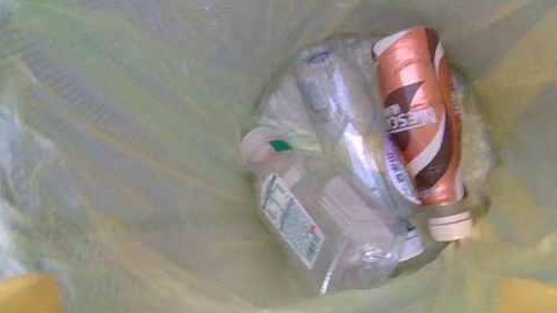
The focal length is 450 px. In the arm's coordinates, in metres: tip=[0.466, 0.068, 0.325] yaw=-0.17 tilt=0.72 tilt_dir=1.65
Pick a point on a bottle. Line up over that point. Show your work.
Bottle: at (337, 251)
Spot straight below the gripper: (343, 256)
Offset right in the image ~ -0.004 m
Offset up in the image ~ 0.003 m
Image right, in the arm's axes = (cos(yaw), sin(yaw)) = (cos(-0.17), sin(-0.17)) = (0.986, -0.169)
Image up, in the arm's axes = (-sin(yaw), cos(yaw)) = (0.169, 0.986)
Move = offset right * image right + offset up * image up = -0.004 * (0.986, -0.169) + 0.003 * (0.169, 0.986) = (-0.003, 0.004) m
Target = tip + move = (0.466, 0.068) + (-0.003, 0.004) = (0.463, 0.072) m
Length of the move = sqrt((-0.003)**2 + 0.004**2) = 0.005 m
Lined up before the move (within 0.02 m)? 0.005 < 0.02, so yes
